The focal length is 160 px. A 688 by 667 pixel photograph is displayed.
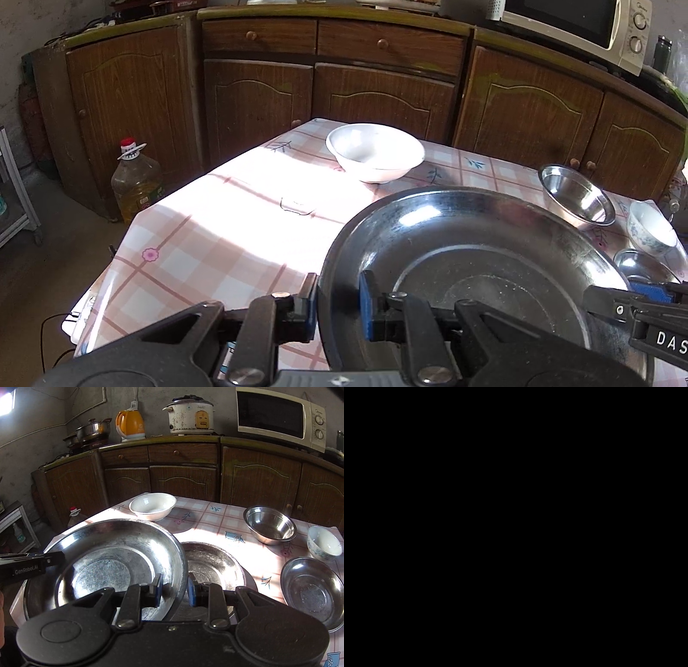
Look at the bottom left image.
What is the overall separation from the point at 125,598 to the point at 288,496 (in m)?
0.785

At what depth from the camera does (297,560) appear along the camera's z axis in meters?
0.300

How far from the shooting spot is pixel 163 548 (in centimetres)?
18.5

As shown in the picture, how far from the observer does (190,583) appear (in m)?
0.114

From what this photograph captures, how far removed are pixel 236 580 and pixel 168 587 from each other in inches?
7.57

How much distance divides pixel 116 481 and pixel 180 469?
1.529 feet

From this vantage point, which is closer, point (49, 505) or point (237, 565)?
point (237, 565)

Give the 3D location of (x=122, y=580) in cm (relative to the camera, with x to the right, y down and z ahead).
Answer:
(-5.8, 4.9, 17.8)

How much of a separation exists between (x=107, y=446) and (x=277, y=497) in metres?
1.010

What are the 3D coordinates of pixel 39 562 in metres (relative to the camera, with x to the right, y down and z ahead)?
(-0.167, 0.029, 0.148)

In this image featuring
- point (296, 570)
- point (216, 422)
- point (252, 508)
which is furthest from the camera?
point (216, 422)

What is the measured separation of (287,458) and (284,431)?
0.153 metres

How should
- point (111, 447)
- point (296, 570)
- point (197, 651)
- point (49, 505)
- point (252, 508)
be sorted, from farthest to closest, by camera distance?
1. point (49, 505)
2. point (111, 447)
3. point (252, 508)
4. point (296, 570)
5. point (197, 651)

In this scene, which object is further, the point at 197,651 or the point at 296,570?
the point at 296,570

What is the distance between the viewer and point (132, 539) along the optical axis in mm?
211

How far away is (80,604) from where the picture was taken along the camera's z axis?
67 mm

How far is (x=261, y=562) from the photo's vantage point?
1.123 feet

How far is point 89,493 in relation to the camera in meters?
1.012

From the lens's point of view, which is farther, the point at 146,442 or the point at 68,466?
the point at 68,466

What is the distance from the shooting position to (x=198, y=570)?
0.345 meters

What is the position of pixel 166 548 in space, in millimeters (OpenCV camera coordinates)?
(-6, 12, 181)

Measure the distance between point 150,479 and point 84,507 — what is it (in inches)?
22.22

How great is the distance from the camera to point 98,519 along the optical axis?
52.3 cm
